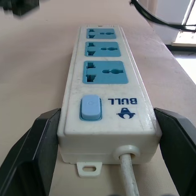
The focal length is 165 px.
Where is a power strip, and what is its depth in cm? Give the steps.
Pixel: (105, 92)
Edge pixels: (61, 109), (144, 85)
Size in pixels = sqrt((144 - 61)^2 + (109 - 85)^2) = 86 px
Actual size: about 5.9 cm
Distance = focal length * actual size / size in pixels = 165 * 5.9 / 86 = 11.3 cm
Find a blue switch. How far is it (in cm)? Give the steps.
Pixel: (90, 107)
Edge pixels: (80, 107), (101, 107)
Size in pixels = 101 - 80 = 21 px
Actual size: about 1.2 cm
Distance = focal length * actual size / size in pixels = 165 * 1.2 / 21 = 9.4 cm
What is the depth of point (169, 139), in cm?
8.1
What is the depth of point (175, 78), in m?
0.19
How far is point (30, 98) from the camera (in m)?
0.15
